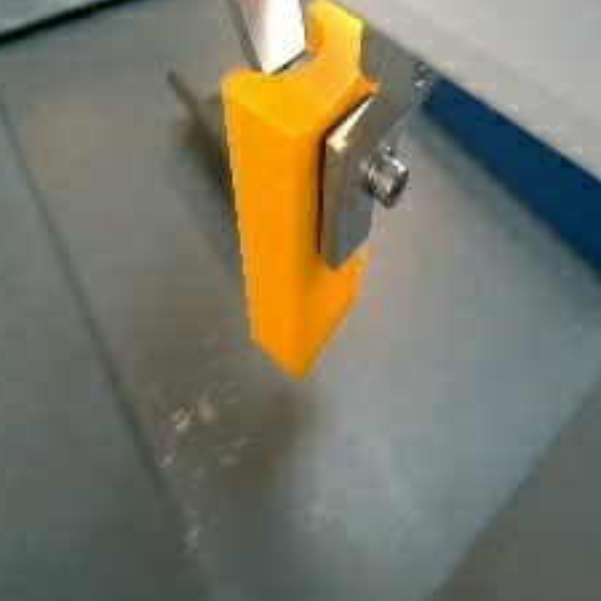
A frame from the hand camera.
Q: Find the distance between the spot at pixel (407, 17) and the camera.
A: 7 centimetres from the camera.
Q: What is the direct line distance between the spot at pixel (174, 295) and the spot at pixel (166, 450)?
A: That's roughly 8 centimetres.
Q: Is the spot at pixel (166, 450) nearer to the camera than the spot at pixel (174, 295), or the other way round?
A: The spot at pixel (166, 450), it seems.
Q: Distance from camera to the spot at pixel (530, 385) minus distance to the spot at pixel (530, 535): what is it?
A: That's about 6 centimetres.
